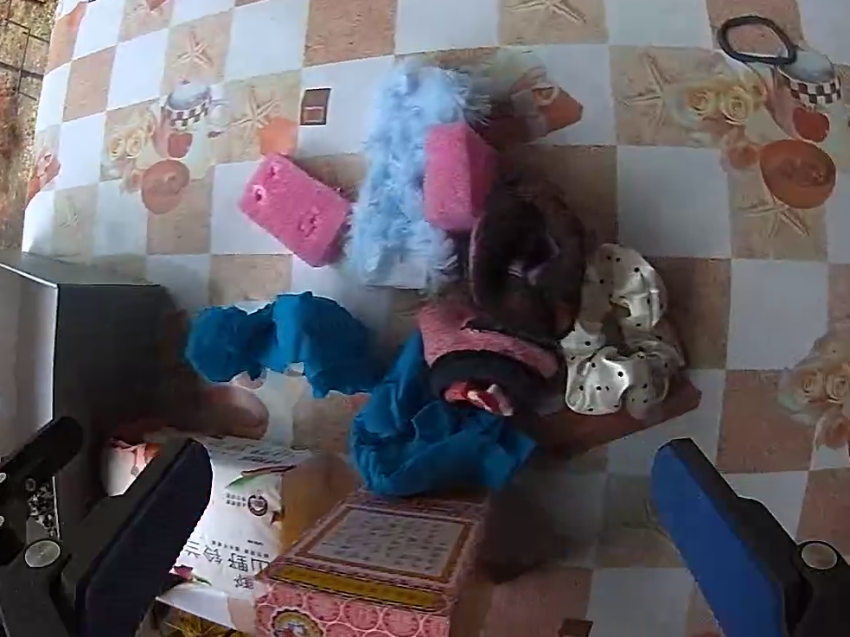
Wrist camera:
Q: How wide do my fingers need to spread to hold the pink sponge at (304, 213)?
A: 4.2 cm
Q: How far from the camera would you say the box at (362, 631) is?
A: 16.0 cm
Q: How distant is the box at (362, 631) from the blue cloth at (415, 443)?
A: 11.2 cm
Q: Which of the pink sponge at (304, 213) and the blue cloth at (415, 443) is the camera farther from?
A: The pink sponge
